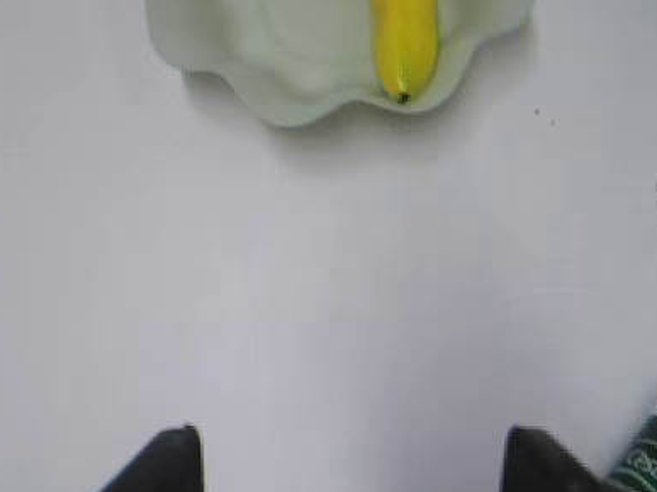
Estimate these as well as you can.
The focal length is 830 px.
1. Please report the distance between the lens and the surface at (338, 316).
43.7 centimeters
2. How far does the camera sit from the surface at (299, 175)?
45.9 centimeters
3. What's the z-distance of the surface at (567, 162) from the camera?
45.2 centimeters
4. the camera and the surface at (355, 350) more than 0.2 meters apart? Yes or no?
yes
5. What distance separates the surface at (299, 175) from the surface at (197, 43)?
8.8 centimeters
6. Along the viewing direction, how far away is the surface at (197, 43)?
44.6 centimeters
